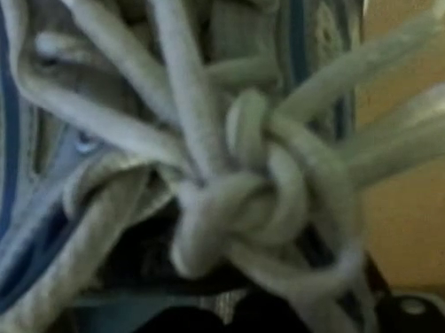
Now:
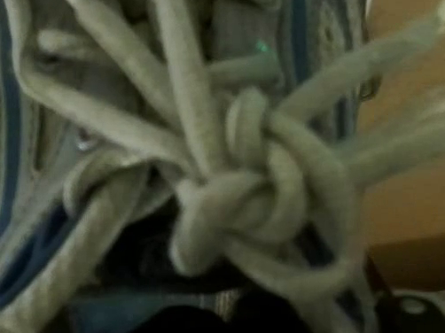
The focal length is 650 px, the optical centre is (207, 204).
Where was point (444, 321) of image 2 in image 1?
on the gripper
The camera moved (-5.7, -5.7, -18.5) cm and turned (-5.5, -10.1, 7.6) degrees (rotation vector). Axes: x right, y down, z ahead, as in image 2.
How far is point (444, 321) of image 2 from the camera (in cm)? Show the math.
In image 1: it moves with the camera, so can't triangulate
Depth: about 12.6 cm
